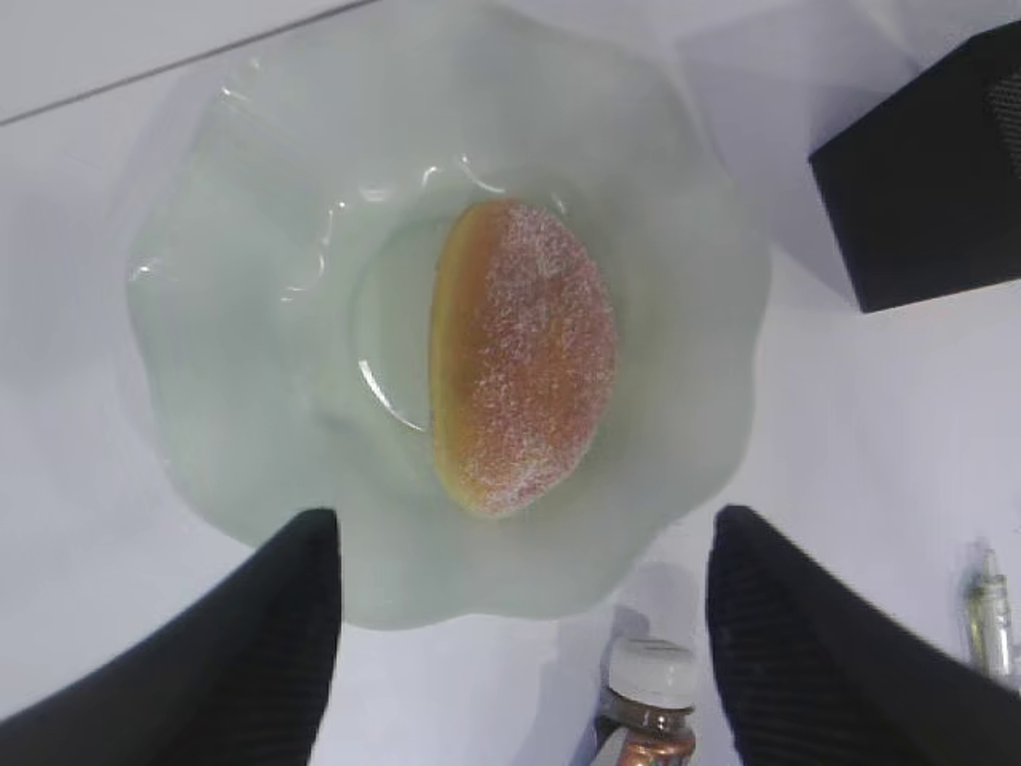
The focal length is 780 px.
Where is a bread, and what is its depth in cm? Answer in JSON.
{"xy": [524, 353], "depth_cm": 25.8}
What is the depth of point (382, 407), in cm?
31.4
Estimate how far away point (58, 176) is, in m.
0.31
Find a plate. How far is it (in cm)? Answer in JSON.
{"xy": [208, 286], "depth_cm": 28.2}
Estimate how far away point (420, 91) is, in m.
0.29
